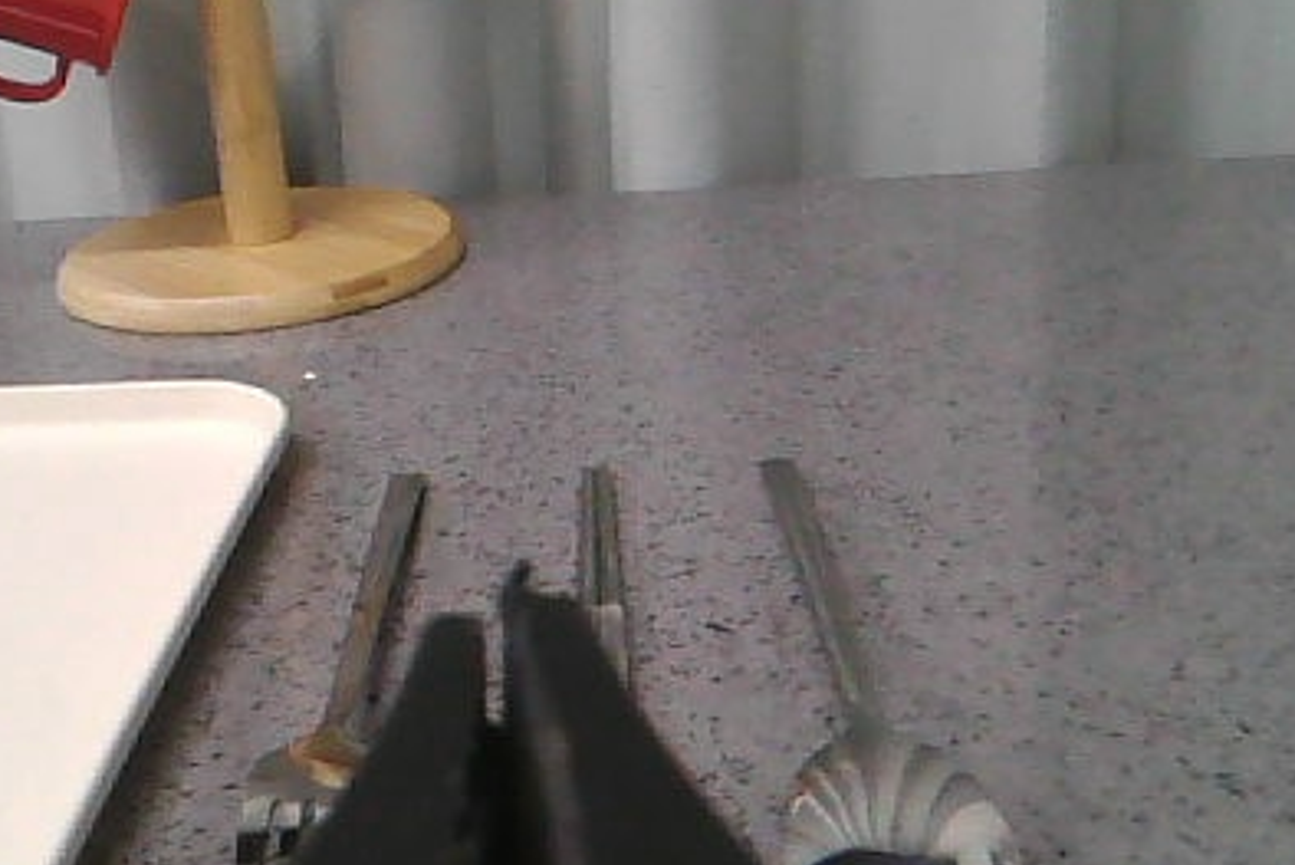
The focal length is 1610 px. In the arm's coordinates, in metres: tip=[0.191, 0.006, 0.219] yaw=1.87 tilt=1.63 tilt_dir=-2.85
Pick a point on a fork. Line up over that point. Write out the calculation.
Fork: pixel (294, 784)
Spot straight below the gripper: below the image
Gap right in the image ≈ -0.044 m
Gap up in the image ≈ 0.135 m
Image right, in the arm's axes = (cos(yaw), sin(yaw)) = (cos(1.87), sin(1.87)) = (-0.295, 0.956)
Image up, in the arm's axes = (-sin(yaw), cos(yaw)) = (-0.956, -0.295)
Move = gap right · image right + gap up · image up = -0.044 · (-0.295, 0.956) + 0.135 · (-0.956, -0.295) = (-0.116, -0.082) m
New position = tip + move = (0.191, 0.006) + (-0.116, -0.082) = (0.075, -0.076) m
Distance to move = √((-0.116)² + (-0.082)²) = 0.142 m
Lined up before the move (within 0.02 m)? 0.142 ≥ 0.02, so no
